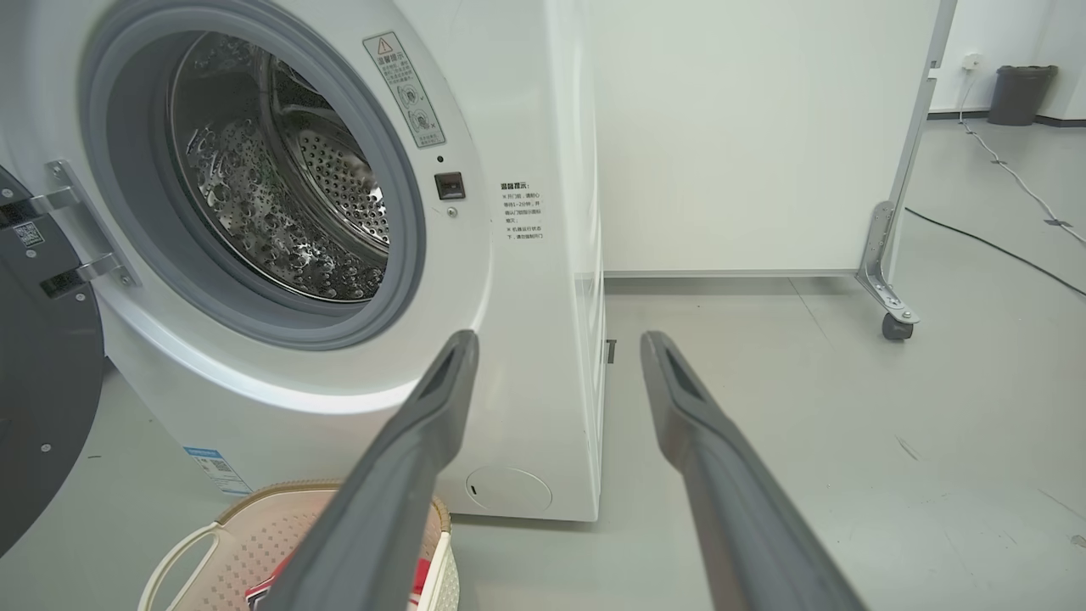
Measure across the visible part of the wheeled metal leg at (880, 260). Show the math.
Actual span ≈ 23.9 cm
Edges: (872, 218), (895, 338)
Span in the image = √((895 - 872)² + (338 - 218)²) = 122 px
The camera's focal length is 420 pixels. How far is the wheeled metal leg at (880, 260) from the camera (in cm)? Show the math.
Distance from the camera = focal length × actual span / span in the image = 420 × 23.9 / 122 = 82.3 cm
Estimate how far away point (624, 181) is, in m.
0.861
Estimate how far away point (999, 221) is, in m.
1.181
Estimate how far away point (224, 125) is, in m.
0.550
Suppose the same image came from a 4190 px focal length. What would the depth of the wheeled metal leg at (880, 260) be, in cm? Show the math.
Distance from the camera = focal length × actual span / span in the image = 4190 × 23.9 / 122 = 820.8 cm
